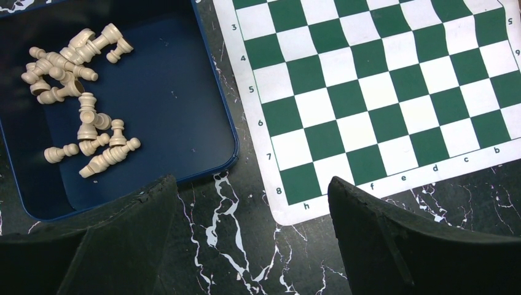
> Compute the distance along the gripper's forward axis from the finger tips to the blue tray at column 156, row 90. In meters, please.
Approximately 0.146 meters.
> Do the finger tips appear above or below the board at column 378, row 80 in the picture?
In the picture, the finger tips are below the board at column 378, row 80.
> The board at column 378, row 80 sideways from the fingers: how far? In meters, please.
It's 0.138 meters to the right.
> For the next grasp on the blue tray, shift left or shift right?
I'm going with left.
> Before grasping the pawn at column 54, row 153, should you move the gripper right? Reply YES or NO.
NO
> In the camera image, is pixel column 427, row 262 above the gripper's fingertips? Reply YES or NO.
NO.
